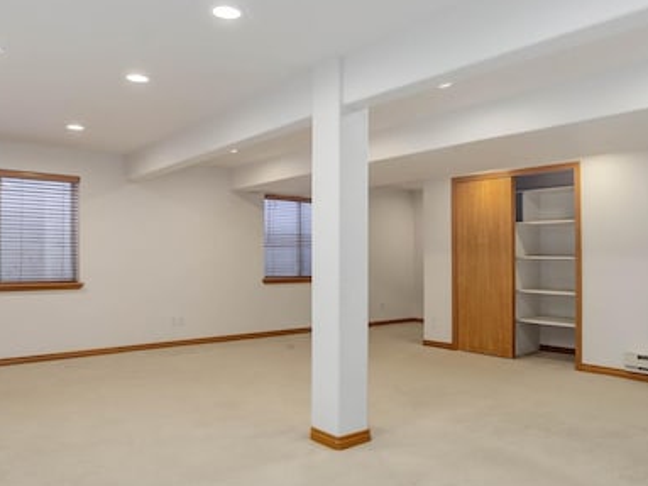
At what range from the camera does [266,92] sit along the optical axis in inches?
176

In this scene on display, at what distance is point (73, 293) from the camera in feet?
23.2

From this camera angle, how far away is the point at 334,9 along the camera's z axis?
299 centimetres

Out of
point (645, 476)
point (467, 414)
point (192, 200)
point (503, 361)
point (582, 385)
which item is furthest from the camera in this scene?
point (192, 200)

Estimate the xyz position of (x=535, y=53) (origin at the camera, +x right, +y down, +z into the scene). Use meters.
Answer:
(1.02, -0.91, 2.68)

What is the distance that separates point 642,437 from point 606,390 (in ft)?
4.47

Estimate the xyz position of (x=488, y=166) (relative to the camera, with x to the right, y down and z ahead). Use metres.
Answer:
(1.87, -0.86, 6.32)

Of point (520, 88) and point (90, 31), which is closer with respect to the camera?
point (90, 31)

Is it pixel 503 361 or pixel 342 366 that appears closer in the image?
pixel 342 366

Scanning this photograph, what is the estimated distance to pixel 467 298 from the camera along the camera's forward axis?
701cm

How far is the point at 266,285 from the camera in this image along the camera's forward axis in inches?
341

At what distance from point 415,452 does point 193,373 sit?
3.16 metres

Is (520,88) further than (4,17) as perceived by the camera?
Yes

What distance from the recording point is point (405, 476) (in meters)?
3.09

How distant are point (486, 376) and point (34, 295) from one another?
17.0ft

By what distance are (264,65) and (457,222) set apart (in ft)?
13.2

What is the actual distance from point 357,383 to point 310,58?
2.14 meters

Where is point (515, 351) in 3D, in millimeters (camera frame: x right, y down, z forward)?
(2256, 1275, 6481)

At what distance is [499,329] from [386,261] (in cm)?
354

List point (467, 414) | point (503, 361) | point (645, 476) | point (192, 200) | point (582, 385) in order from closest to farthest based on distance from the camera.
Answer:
point (645, 476)
point (467, 414)
point (582, 385)
point (503, 361)
point (192, 200)

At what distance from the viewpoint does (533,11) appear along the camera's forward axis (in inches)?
101

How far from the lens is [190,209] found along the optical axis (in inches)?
316

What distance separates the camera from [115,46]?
3599 mm
